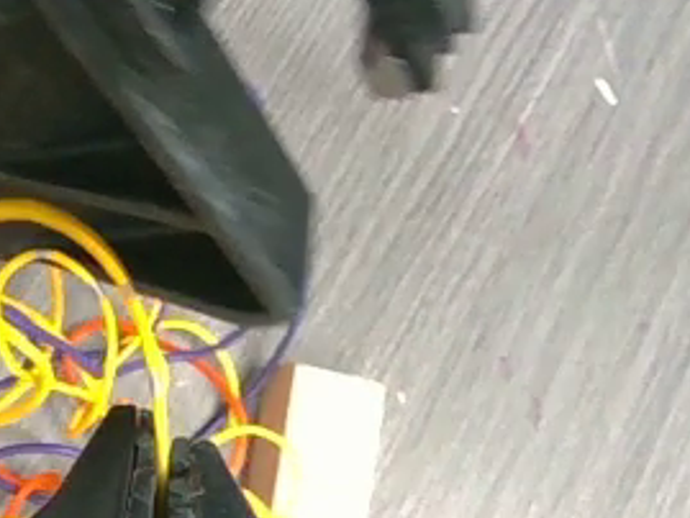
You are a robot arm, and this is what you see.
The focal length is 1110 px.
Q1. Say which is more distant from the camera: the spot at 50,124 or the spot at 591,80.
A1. the spot at 591,80

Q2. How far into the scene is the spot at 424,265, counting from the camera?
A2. approx. 28.8 centimetres

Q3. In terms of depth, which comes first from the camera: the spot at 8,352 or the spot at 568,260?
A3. the spot at 8,352

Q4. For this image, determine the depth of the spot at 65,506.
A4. approx. 10.6 centimetres

